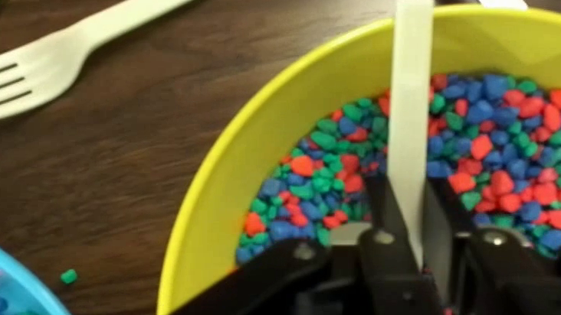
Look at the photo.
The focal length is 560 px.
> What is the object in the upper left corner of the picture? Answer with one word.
Fork
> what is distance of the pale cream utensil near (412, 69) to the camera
161 mm
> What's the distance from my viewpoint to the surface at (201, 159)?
219 mm
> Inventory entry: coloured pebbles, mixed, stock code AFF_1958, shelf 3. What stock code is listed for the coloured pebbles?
AFF_1958
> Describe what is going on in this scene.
A black gripper is holding a pale utensil over a yellow bowl filled with small red, green and blue pebbles. The bowl sits on a dark wood-look table. A white fork lies at the upper left, and part of a blue container shows at the lower left.
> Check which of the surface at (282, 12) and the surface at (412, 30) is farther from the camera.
the surface at (282, 12)
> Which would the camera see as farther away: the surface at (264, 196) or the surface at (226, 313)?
the surface at (264, 196)
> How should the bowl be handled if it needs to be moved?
Keep it level and move it slowly so the loose pebbles inside don't spill.
